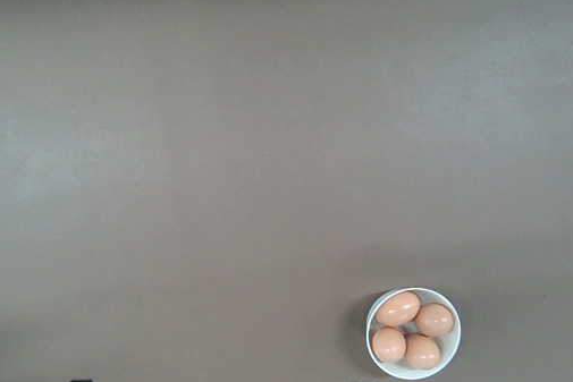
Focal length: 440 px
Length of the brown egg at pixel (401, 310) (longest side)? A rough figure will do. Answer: ~0.06 m
